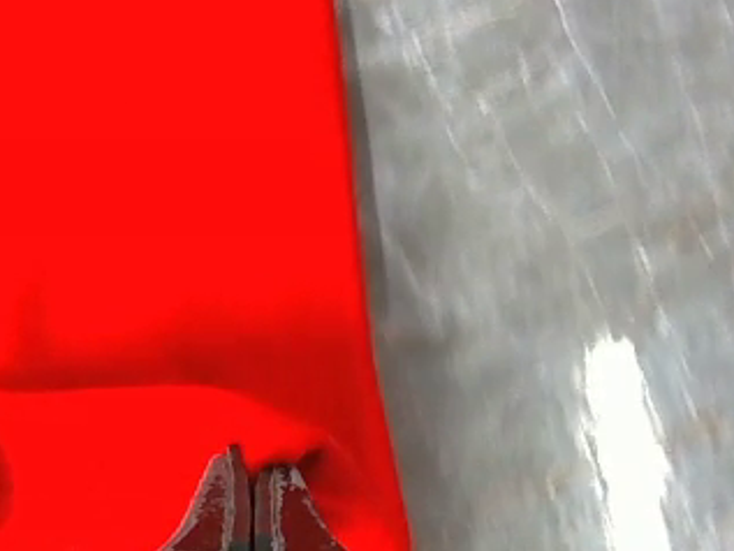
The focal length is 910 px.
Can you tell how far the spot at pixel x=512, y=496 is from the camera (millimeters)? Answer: about 203 mm
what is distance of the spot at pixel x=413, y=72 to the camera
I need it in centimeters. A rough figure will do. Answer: about 21 cm
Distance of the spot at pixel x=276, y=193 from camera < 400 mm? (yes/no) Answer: yes
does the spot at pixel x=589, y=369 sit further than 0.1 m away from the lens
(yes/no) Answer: yes
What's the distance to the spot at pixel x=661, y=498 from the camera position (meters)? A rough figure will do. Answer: about 0.20 m
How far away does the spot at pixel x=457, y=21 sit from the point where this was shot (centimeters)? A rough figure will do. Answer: about 21 cm
